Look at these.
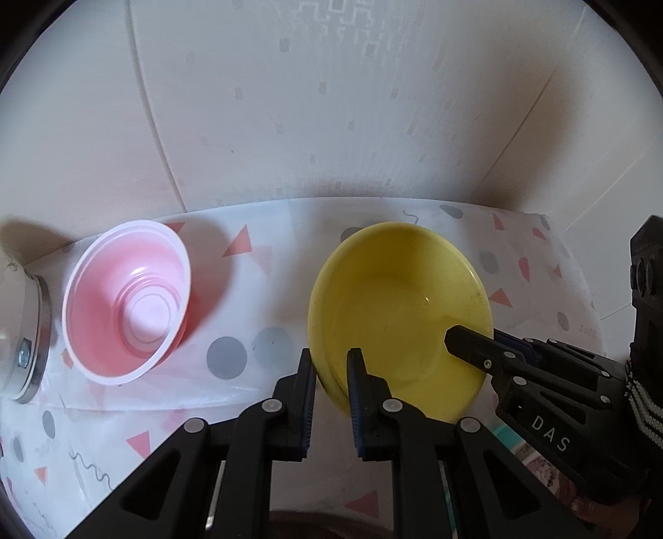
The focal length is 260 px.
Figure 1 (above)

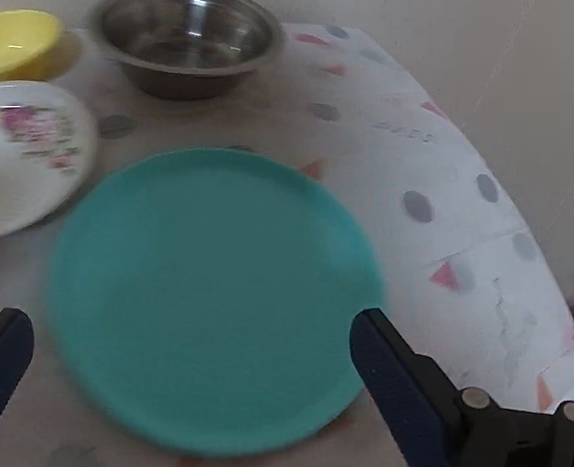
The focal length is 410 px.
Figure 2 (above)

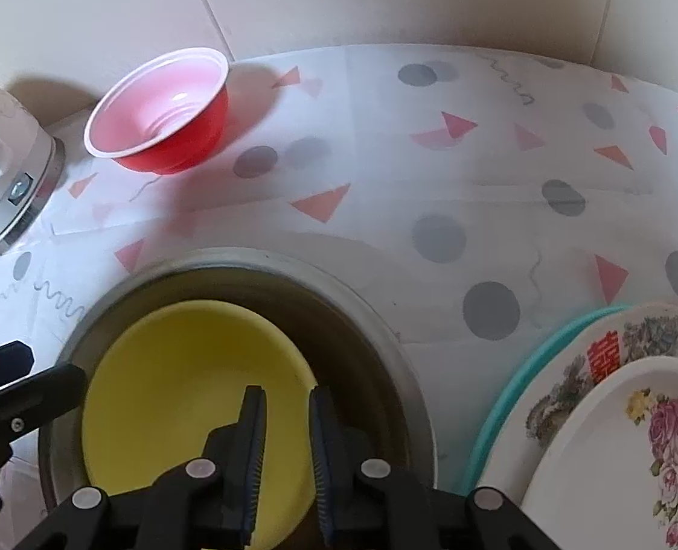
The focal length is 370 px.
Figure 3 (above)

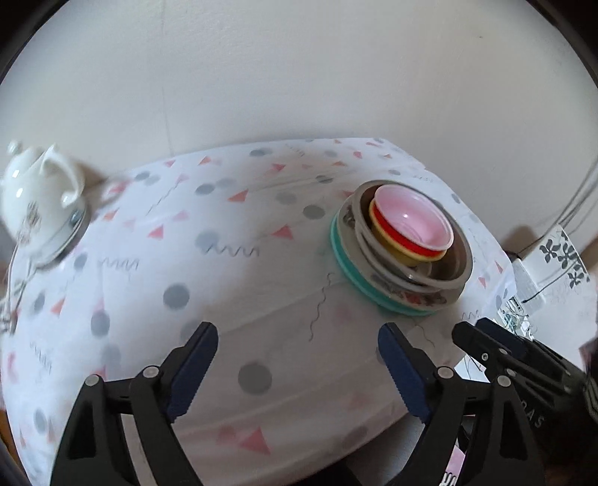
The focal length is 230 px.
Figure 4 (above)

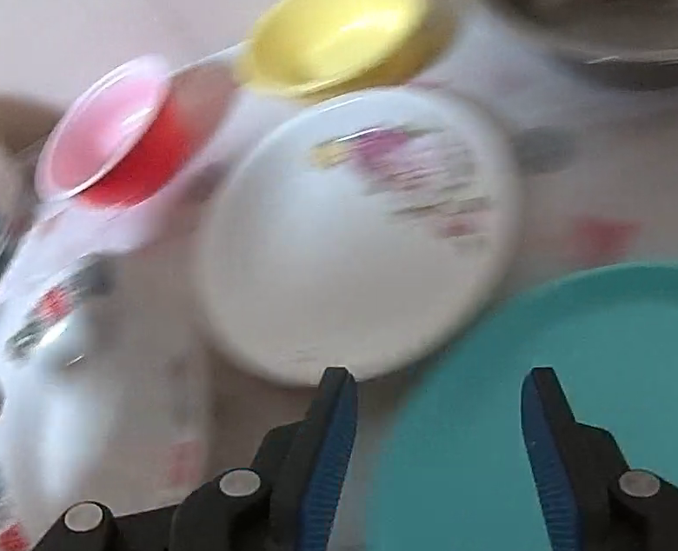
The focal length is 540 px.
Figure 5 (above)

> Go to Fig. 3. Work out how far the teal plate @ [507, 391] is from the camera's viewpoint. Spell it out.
fourteen centimetres
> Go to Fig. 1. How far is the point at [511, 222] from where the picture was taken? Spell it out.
twenty-nine centimetres
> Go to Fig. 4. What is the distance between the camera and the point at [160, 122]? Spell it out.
thirty centimetres
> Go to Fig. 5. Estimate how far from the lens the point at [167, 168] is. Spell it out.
thirty-four centimetres
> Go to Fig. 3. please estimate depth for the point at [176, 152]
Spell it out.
nineteen centimetres
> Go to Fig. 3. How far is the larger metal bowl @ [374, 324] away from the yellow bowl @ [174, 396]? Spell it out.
nine centimetres
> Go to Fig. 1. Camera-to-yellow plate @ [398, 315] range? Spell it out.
seventeen centimetres
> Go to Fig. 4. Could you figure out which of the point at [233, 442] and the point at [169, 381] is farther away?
the point at [233, 442]
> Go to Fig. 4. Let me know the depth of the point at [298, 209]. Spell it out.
thirty-one centimetres
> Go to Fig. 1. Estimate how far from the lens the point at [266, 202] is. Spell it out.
twenty-three centimetres
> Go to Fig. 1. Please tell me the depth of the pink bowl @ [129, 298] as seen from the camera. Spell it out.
sixteen centimetres
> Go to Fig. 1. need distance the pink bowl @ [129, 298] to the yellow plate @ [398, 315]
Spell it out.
twenty-one centimetres
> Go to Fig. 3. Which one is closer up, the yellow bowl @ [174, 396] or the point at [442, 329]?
the yellow bowl @ [174, 396]
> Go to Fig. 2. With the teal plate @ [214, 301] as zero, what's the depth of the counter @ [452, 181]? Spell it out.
thirteen centimetres
